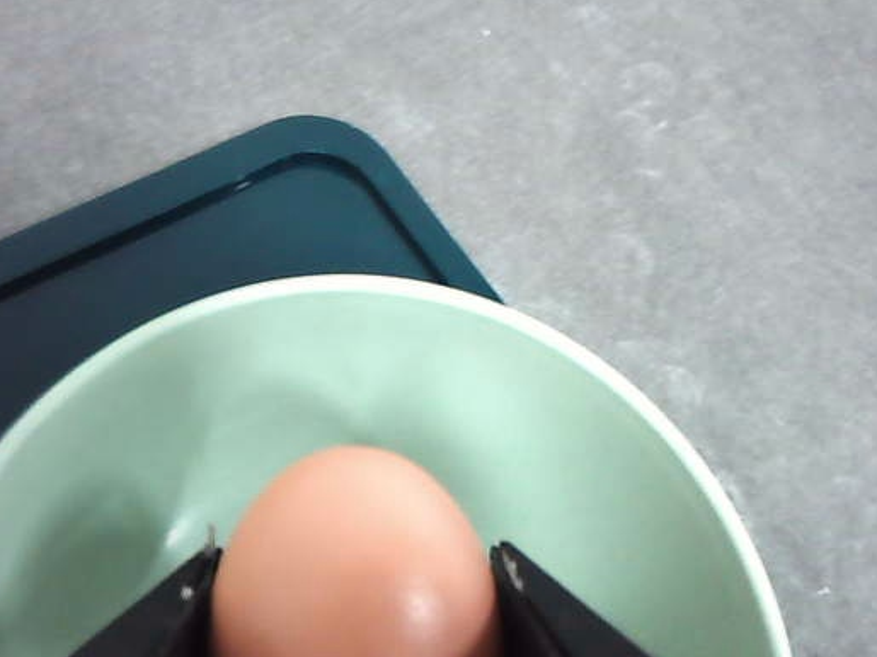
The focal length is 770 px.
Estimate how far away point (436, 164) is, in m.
0.235
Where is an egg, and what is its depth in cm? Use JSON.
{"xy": [353, 649], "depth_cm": 9.7}
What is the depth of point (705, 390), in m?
0.217
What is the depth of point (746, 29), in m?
0.278
